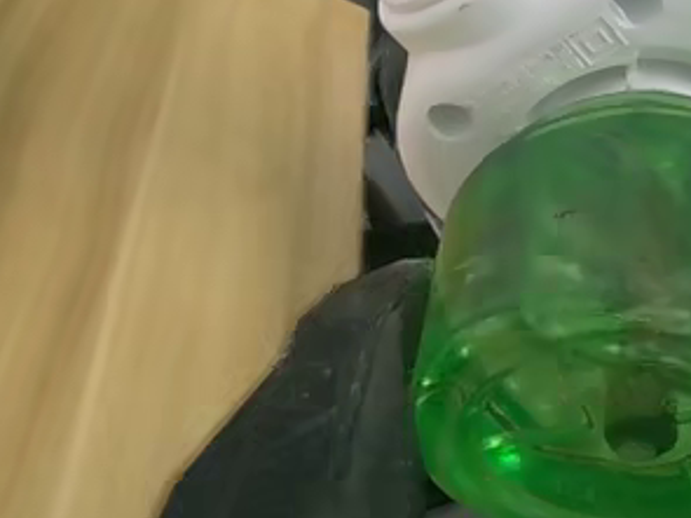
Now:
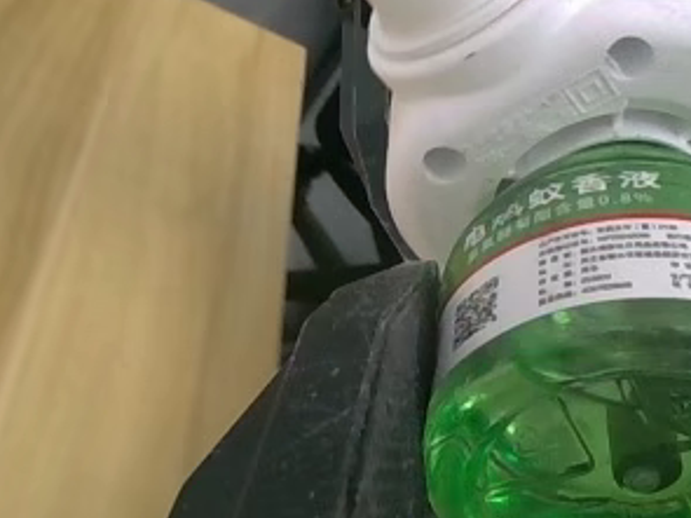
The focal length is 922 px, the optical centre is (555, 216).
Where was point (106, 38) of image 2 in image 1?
[174, 5]
